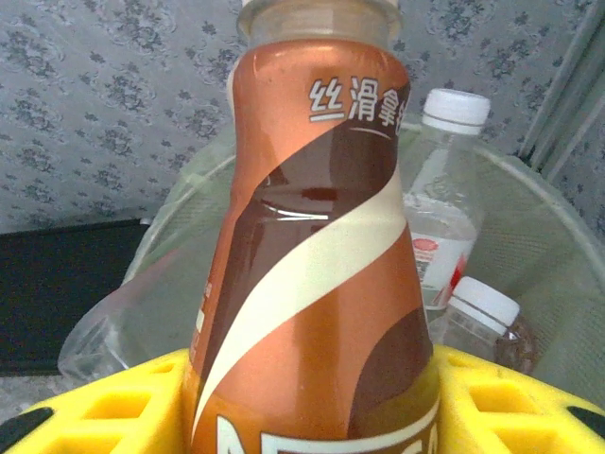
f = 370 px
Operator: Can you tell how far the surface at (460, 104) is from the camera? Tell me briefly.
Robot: Estimated at 18.7 cm.
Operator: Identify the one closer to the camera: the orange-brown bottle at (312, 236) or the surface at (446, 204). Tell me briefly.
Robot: That's the orange-brown bottle at (312, 236).
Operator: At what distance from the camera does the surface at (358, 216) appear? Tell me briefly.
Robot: The camera is 6.8 cm from the surface at (358, 216).
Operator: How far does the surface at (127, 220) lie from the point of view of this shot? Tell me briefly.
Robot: 52.5 cm.
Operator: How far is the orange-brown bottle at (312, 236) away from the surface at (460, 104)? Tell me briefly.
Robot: Just about 15.8 cm.
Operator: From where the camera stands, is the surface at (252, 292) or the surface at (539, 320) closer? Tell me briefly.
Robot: The surface at (252, 292), by the look of it.
